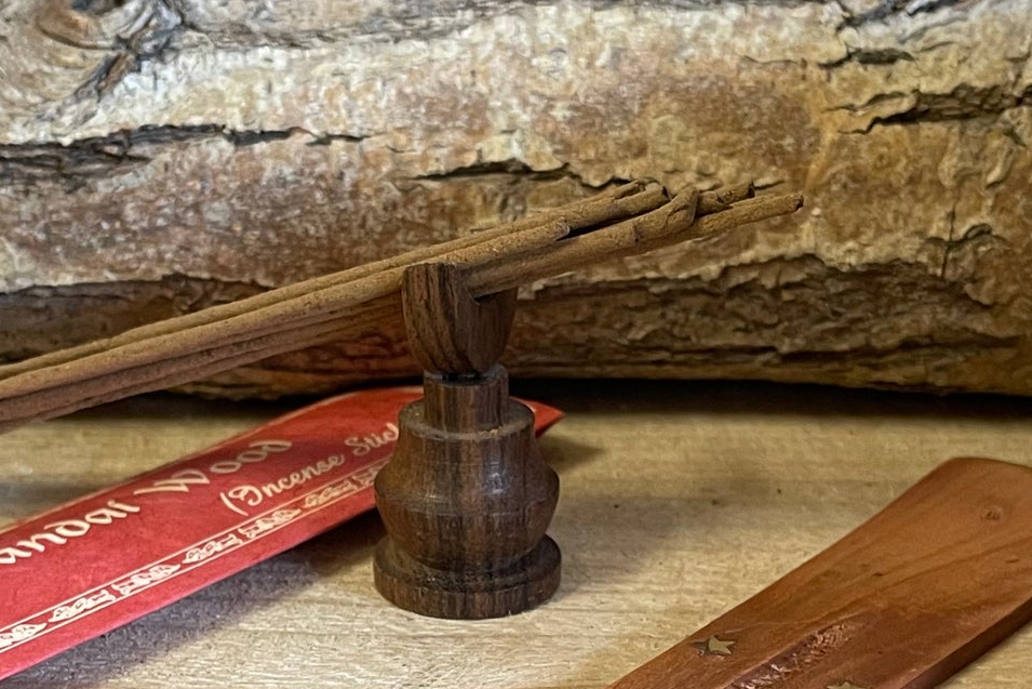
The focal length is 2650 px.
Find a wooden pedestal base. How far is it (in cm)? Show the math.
Location: (464, 467)
Endpoints: (445, 264), (473, 618)
Span in pixels = √((473 - 445)² + (618 - 264)²) = 355 px
Real span ≈ 6.1 cm
Distance = focal length · real span / span in pixels = 2650 · 6.1 / 355 = 45.5 cm
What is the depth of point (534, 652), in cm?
45.7
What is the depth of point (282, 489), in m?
0.50
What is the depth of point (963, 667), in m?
0.45
